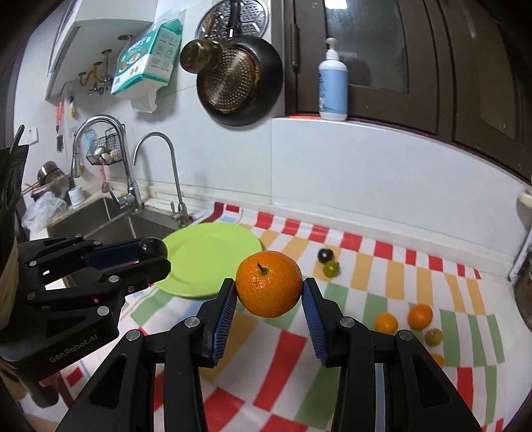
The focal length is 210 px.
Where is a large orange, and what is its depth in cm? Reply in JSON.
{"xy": [268, 279], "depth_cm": 10.1}
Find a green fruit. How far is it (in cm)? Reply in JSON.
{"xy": [331, 267], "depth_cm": 33.0}
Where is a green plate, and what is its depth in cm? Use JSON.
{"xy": [205, 254], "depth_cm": 38.7}
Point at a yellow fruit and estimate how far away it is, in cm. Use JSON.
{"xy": [386, 324], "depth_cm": 21.7}
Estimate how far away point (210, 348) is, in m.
0.066
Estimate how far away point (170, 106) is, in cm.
48.5
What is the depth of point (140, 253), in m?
0.137
